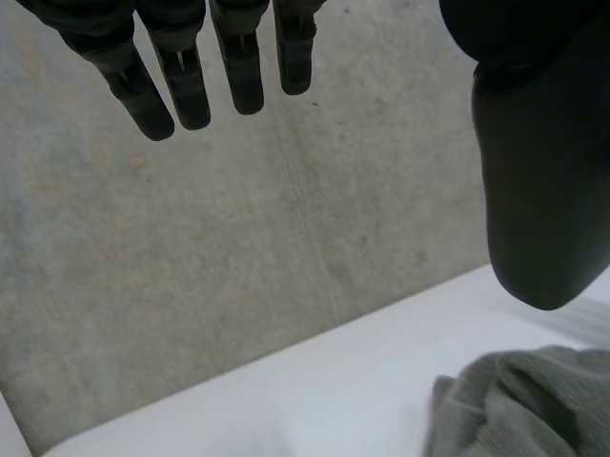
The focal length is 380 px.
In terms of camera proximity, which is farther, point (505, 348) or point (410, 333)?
point (410, 333)

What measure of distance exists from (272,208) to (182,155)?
179 mm

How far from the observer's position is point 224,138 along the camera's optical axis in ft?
2.144

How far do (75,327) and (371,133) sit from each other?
629 mm

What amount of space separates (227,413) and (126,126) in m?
0.484

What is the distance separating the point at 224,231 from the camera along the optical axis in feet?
2.196

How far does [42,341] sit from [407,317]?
2.055 feet

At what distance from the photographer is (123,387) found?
2.125 ft

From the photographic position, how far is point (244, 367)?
0.688m

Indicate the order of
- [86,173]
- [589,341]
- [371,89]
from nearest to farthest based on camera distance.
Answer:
[589,341], [86,173], [371,89]

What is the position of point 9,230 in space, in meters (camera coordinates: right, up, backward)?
(-0.465, 0.001, -0.580)

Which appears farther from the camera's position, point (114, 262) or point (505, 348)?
point (114, 262)

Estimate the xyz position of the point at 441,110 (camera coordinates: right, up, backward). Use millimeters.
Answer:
(278, 247, -762)

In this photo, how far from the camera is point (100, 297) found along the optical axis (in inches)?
24.58

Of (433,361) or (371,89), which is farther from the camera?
(371,89)

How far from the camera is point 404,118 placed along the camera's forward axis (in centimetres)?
74.1

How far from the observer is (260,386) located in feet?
2.012

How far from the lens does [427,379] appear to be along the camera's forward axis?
50.4cm

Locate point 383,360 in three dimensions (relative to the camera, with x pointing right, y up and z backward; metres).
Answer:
(0.121, -0.200, -0.580)

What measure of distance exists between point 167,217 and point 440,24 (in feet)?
2.134

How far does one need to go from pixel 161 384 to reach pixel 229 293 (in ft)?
0.656

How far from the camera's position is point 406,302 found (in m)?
0.758

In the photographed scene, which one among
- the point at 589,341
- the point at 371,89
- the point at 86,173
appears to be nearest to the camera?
the point at 589,341
